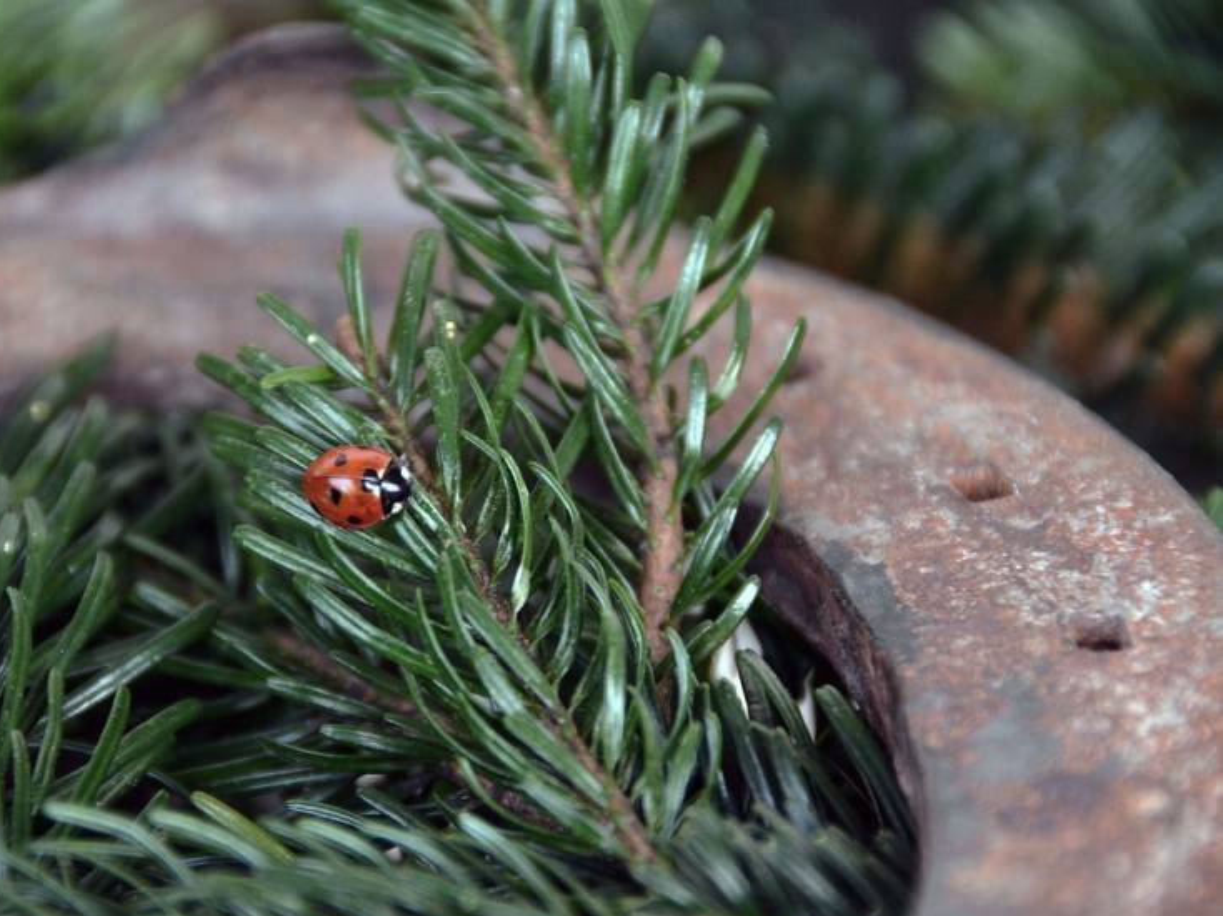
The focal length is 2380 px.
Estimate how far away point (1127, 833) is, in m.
0.15
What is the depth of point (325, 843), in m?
0.16
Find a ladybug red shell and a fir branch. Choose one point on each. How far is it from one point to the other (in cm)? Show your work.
Ladybug red shell: pixel (357, 485), depth: about 16.5 cm
Fir branch: pixel (509, 622), depth: about 16.5 cm
Difference across the image: about 1.4 cm
Depth difference = 16.5 - 16.5 = 0.0 cm
Total distance = sqrt(difference across the image^2 + depth difference^2) = sqrt(1.4^2 + 0.0^2) = 1.4 cm
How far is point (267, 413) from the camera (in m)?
0.17
